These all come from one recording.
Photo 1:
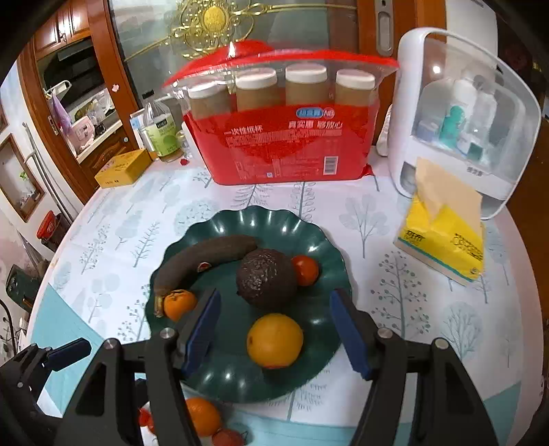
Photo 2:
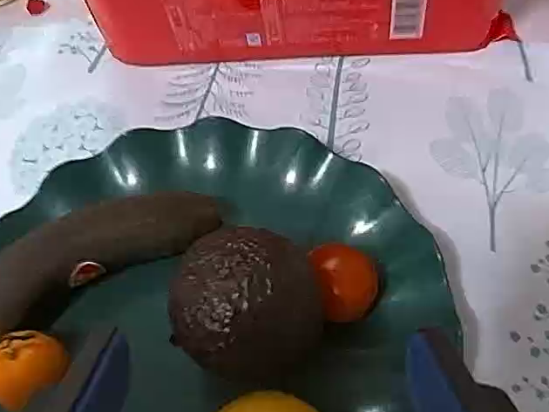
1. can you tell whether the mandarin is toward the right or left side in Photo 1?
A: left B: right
A
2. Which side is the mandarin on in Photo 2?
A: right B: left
B
